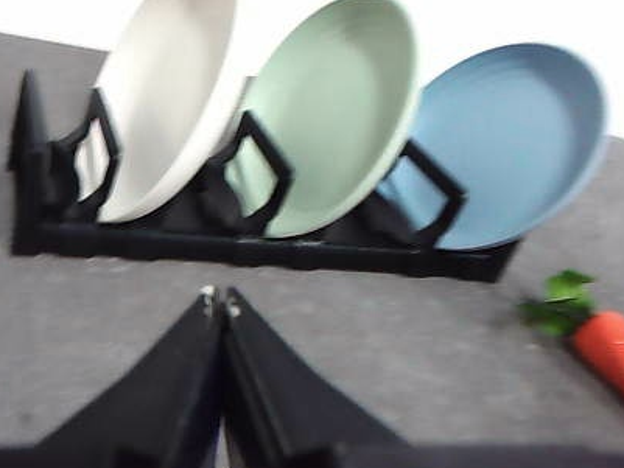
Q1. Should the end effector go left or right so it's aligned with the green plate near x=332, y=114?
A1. right

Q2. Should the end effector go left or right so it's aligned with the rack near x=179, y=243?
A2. left

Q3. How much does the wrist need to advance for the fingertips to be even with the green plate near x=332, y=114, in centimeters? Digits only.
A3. 42.2

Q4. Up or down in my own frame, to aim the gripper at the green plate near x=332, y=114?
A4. down

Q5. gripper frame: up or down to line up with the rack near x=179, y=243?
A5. down

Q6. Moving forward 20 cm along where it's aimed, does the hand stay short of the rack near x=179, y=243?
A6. Yes.

